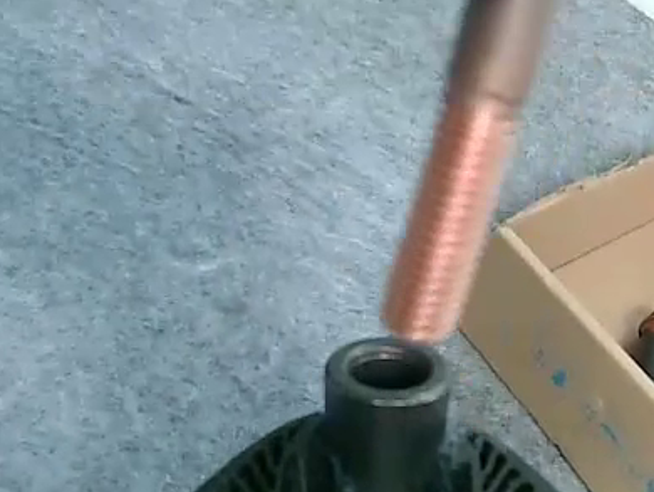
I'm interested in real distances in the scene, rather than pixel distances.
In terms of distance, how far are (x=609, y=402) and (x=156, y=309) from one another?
146 millimetres

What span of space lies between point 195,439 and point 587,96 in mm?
274

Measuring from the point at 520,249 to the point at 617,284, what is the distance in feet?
0.297

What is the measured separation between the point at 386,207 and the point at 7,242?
0.134m

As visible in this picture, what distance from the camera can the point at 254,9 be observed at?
0.379 m

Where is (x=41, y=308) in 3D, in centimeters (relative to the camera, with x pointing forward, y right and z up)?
(24.7, -8.7, -2.0)

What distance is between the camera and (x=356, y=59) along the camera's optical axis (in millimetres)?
368

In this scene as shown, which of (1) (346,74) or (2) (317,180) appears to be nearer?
(2) (317,180)

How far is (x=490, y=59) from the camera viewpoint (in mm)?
89

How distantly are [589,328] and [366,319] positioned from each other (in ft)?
0.265

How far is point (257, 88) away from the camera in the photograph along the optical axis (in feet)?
1.114

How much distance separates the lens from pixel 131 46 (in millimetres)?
341

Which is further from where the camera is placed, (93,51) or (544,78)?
(544,78)

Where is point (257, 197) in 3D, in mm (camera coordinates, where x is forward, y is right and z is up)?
(295, -26, 18)

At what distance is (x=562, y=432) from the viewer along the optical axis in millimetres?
238

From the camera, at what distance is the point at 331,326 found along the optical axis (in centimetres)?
26.0

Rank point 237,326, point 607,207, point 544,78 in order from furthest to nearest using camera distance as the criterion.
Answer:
1. point 544,78
2. point 607,207
3. point 237,326

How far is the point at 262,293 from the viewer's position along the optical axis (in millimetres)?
264

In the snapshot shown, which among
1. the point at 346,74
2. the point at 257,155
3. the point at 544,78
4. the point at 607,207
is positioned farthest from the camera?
the point at 544,78

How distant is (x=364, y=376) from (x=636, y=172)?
0.199 m

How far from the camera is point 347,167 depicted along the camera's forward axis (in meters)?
0.317

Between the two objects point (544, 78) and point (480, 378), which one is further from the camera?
point (544, 78)

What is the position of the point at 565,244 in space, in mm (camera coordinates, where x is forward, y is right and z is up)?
(284, 92, 1)
